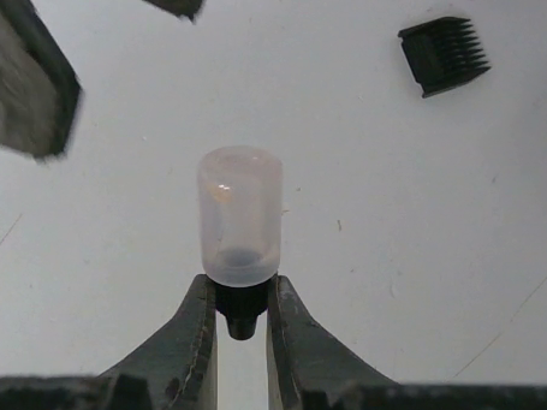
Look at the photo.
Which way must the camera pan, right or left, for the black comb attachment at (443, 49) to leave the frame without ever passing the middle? left
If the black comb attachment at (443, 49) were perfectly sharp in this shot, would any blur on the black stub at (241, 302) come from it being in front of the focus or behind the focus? in front of the focus
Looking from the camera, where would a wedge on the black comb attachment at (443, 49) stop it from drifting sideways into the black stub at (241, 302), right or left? left
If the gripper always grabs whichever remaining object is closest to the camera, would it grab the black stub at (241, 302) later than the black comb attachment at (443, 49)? no
